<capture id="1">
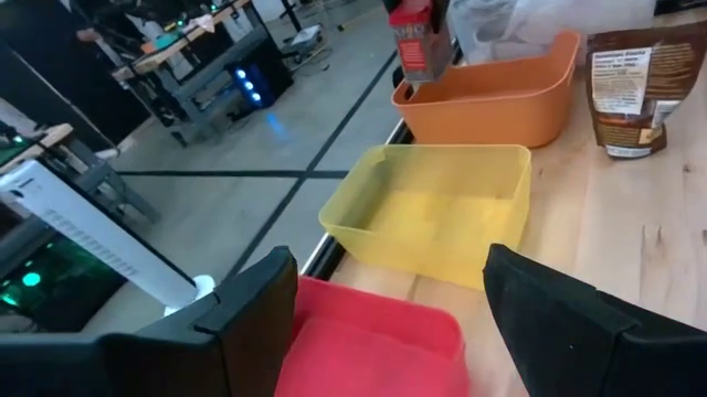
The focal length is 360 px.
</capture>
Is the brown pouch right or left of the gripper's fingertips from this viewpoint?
Right

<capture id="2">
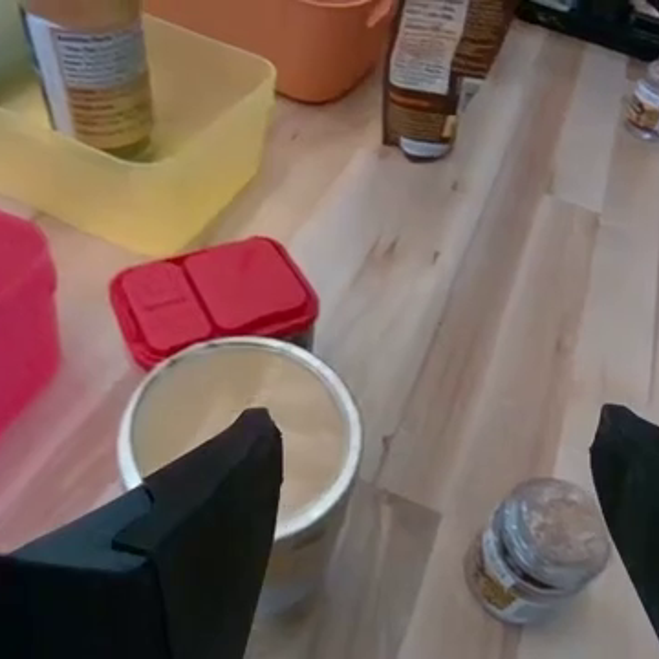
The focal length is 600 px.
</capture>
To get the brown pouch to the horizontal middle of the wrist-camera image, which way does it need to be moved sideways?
Left

